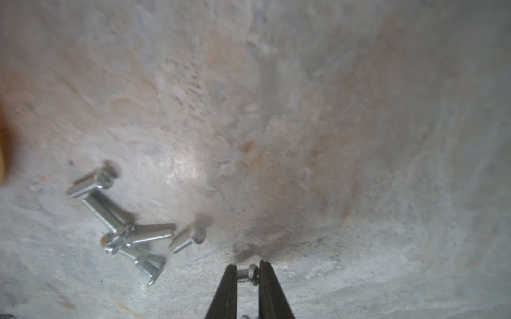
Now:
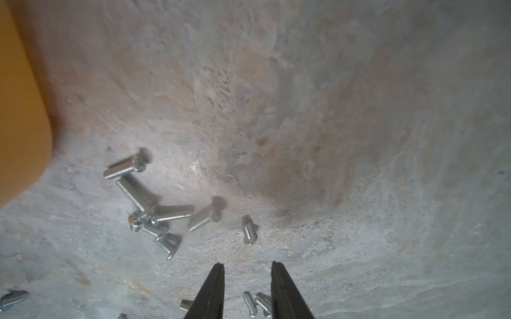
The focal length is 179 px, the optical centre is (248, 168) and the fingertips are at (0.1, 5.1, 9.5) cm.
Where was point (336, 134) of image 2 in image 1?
[337, 135]
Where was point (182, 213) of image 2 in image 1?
[161, 233]
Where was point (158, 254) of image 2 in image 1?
[142, 277]
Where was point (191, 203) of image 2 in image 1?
[172, 220]
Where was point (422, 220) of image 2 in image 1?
[452, 234]
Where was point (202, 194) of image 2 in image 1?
[183, 211]
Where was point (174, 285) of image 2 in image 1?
[165, 308]
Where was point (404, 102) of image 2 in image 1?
[424, 90]
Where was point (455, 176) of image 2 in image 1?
[493, 180]
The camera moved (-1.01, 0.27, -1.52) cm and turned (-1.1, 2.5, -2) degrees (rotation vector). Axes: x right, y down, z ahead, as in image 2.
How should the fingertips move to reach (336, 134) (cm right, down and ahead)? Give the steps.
Same point in image 1: (337, 135)
Lens distortion: small
Without the rotation = (337, 135) rotated by (1.1, -2.5, 2) degrees = (329, 135)
Shift in x = 329 - 336 = -7 px, too small to triangulate
Depth ≈ 8.4 cm
Right of the camera = (x - centre x) × depth / focal length = (336 - 248) × 8.4 / 179 = 4.1 cm
Down from the camera = (y - centre y) × depth / focal length = (134 - 168) × 8.4 / 179 = -1.6 cm
From the fingertips = (right, down, depth) - fingertips = (4.1, -1.6, 8.4) - (0.1, 5.1, 9.5) = (4.0, -6.7, -1.1) cm
Is that point where the fingertips would close? no
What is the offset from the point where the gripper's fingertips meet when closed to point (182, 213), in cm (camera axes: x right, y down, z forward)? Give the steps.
Same point in image 1: (161, 233)
Lens distortion: small
Without the rotation = (161, 233) rotated by (1.1, -2.5, 2) degrees = (150, 227)
Shift in x = 150 - 182 = -32 px
Pixels from centre = 150 - 248 = -98 px
Depth = (focal length × move right - pixels from centre × move ahead) / shift = (179 × (-1.01) - (-98) × (-1.52)) / (-32) = (-180.79 - 148.96) / (-32) = -329.75 / (-32) = 10.3 cm
Right of the camera ≈ -3.7 cm
Down from the camera ≈ 2.4 cm
From the fingertips = (right, down, depth) - fingertips = (-3.7, 2.4, 10.3) - (0.1, 5.1, 9.5) = (-3.8, -2.7, 0.8) cm
Is that point where the fingertips would close? no
